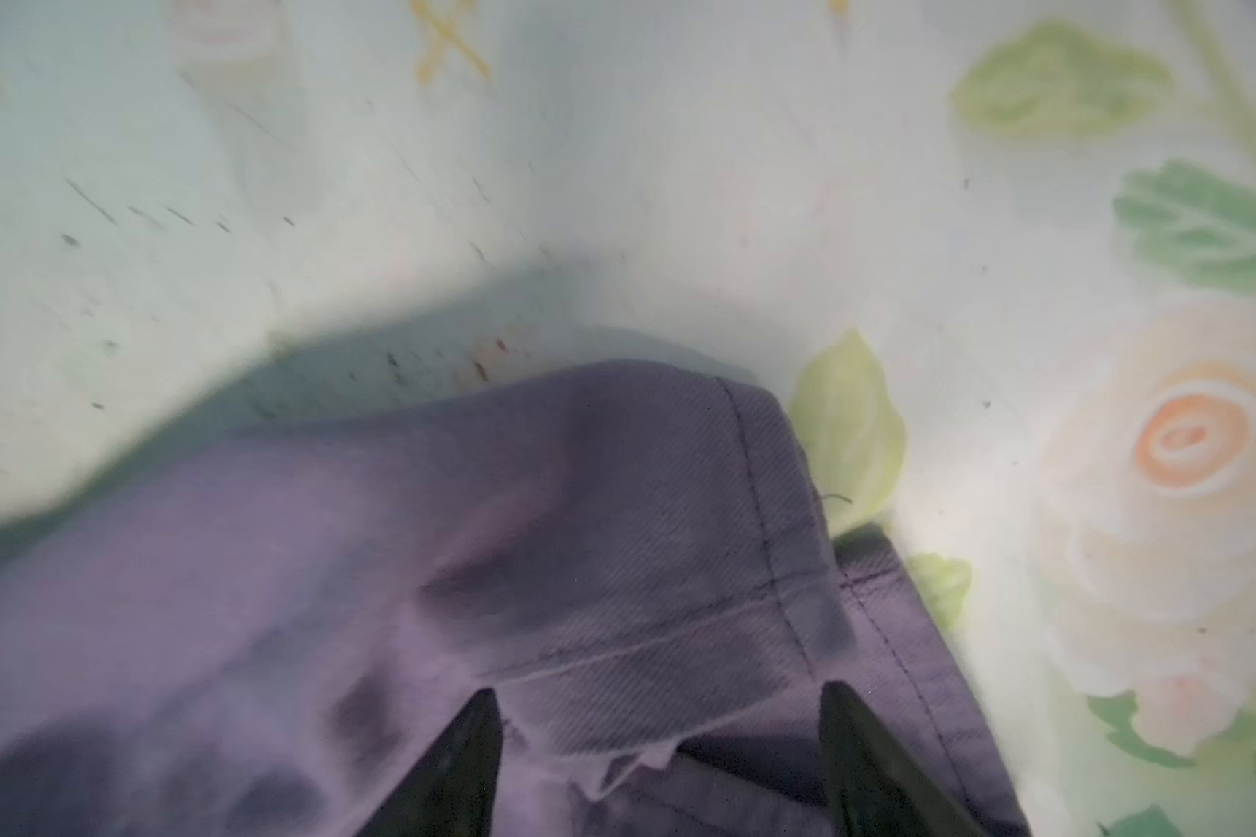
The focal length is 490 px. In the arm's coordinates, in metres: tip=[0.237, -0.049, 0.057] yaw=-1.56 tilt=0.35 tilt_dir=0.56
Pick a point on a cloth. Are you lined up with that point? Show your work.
Cloth: pixel (106, 678)
Going straight down, the gripper lands at: (679, 577)
Gap right in the picture ≈ -0.188 m
Gap up in the picture ≈ -0.041 m
Picture right, in the arm's axes = (cos(yaw), sin(yaw)) = (cos(-1.56), sin(-1.56)) = (0.011, -1.000)
Picture up, in the arm's axes = (-sin(yaw), cos(yaw)) = (1.000, 0.011)
Move = gap right * picture right + gap up * picture up = -0.188 * (0.011, -1.000) + (-0.041) * (1.000, 0.011) = (-0.043, 0.188) m
New position = tip + move = (0.237, -0.049) + (-0.043, 0.188) = (0.194, 0.139) m
Length of the move = sqrt((-0.043)^2 + 0.188^2) = 0.193 m
Lined up (within 0.02 m)? 0.193 >= 0.02, so no
